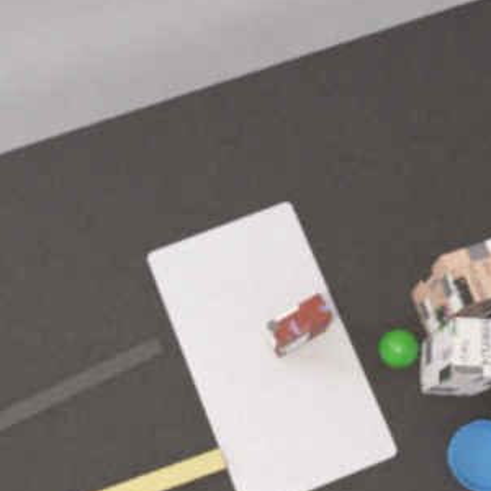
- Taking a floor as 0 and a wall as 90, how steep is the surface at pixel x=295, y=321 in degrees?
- 0°.
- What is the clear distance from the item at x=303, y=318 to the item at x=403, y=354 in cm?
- 7.0 cm.
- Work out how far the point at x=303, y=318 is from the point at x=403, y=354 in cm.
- 14.1 cm.
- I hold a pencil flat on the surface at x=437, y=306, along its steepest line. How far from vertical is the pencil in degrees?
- 0°.
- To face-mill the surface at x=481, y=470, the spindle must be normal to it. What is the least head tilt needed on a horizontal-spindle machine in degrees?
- 90°.
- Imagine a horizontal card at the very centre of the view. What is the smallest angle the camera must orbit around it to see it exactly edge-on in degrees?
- 72°.
